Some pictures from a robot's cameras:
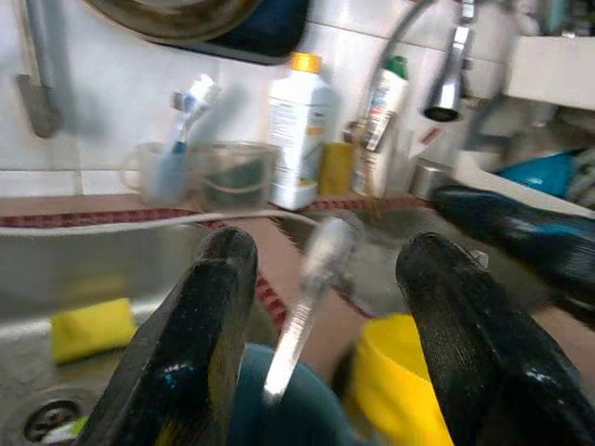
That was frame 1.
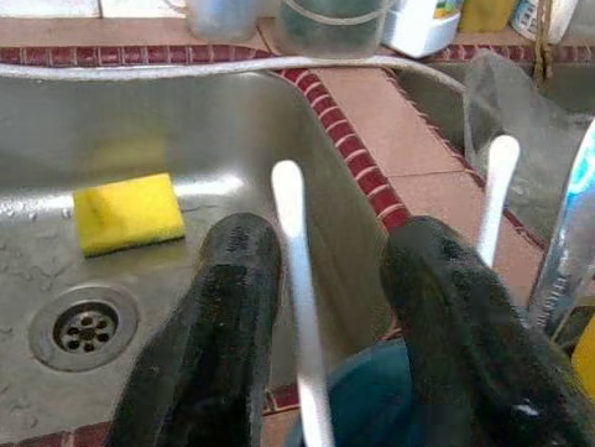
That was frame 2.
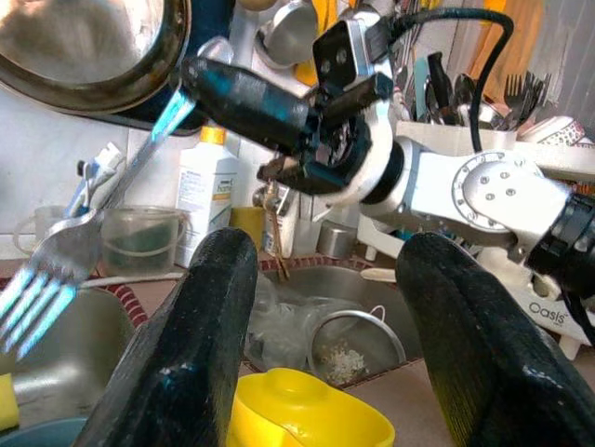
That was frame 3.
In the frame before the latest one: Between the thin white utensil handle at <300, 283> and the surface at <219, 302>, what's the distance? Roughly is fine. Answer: 3 centimeters
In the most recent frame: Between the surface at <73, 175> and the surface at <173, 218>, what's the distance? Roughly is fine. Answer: 16 centimeters
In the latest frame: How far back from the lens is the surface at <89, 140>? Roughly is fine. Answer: 54 centimeters
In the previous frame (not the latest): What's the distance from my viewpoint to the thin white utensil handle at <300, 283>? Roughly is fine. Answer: 10 centimeters
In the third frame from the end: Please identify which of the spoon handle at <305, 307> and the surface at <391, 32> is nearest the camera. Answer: The spoon handle at <305, 307>
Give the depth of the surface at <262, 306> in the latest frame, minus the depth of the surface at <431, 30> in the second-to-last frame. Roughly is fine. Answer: 19 centimeters
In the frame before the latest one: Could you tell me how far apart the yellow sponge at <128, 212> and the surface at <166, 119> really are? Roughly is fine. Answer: 9 centimeters
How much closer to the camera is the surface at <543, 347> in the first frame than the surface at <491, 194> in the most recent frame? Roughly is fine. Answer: 17 centimeters
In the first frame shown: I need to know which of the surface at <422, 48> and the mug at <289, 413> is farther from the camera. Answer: The surface at <422, 48>
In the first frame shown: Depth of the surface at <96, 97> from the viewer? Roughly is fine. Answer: 49 centimeters
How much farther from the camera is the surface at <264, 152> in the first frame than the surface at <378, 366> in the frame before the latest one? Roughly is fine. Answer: 41 centimeters
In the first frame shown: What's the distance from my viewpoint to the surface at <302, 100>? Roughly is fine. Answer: 53 centimeters
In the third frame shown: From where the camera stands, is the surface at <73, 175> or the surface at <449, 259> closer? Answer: The surface at <449, 259>
